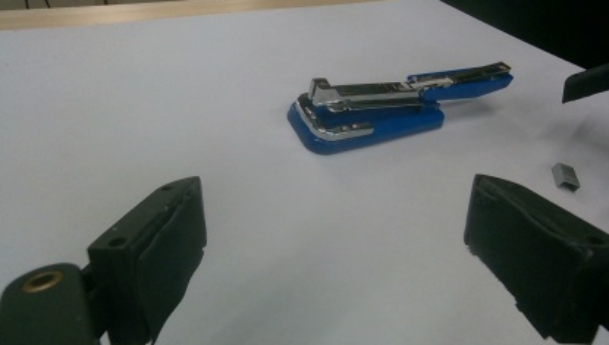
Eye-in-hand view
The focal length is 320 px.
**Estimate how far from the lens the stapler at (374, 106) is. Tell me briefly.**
Along the camera's viewing axis, the stapler at (374, 106) is 0.245 m out.

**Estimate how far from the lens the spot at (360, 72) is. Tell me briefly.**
Along the camera's viewing axis, the spot at (360, 72) is 0.331 m out.

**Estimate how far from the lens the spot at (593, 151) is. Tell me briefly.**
Along the camera's viewing axis, the spot at (593, 151) is 0.300 m out.

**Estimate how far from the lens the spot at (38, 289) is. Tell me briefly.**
Along the camera's viewing axis, the spot at (38, 289) is 0.058 m out.

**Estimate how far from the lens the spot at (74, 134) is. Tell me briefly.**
Along the camera's viewing axis, the spot at (74, 134) is 0.206 m out.

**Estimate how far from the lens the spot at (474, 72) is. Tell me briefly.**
Along the camera's viewing axis, the spot at (474, 72) is 0.292 m out.

